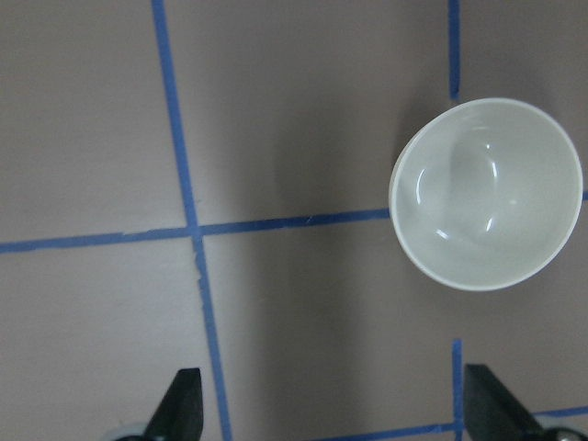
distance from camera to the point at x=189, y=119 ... 362 mm
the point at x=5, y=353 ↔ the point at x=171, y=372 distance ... 153 mm
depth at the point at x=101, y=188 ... 369 mm
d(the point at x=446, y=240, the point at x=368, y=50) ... 180 mm
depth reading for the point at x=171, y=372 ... 411 mm
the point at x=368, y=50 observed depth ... 359 mm
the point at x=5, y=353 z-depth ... 396 mm
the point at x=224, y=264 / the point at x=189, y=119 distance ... 131 mm
